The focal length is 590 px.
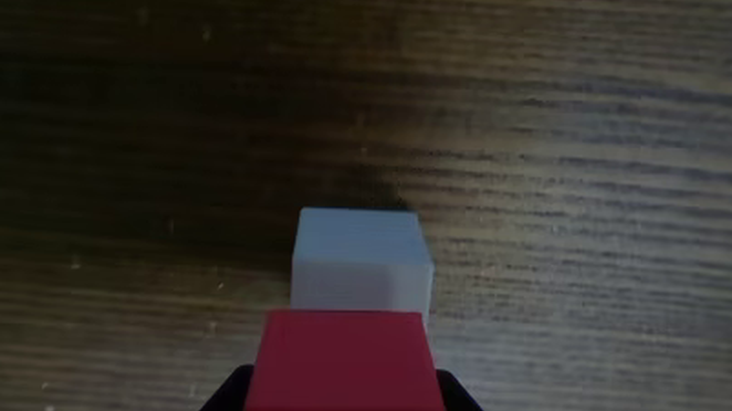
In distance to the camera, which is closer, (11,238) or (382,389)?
(382,389)

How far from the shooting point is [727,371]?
0.152m

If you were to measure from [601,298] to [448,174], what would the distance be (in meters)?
0.049

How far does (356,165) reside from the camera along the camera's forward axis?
5.08 inches

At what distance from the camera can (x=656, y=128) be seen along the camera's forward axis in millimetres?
130

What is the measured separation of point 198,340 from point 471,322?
0.215 feet

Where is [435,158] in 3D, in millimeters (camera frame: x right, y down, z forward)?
(15, -10, 129)

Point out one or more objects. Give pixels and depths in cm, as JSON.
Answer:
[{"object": "pale grey-white cube", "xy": [362, 258], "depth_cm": 11.1}, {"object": "red cube", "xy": [344, 377], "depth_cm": 8.5}]

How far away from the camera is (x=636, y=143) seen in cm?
13.1

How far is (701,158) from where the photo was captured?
5.23 inches

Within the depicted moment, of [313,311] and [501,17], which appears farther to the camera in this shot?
[501,17]

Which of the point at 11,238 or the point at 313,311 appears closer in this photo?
the point at 313,311

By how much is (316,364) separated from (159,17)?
7.6 centimetres

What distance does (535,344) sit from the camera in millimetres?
146

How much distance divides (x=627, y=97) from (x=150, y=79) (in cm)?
10.1

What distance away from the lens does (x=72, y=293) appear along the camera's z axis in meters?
0.135

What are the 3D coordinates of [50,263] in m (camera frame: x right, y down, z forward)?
(-0.073, 0.013, 0.133)

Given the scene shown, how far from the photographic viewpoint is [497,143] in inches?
5.09
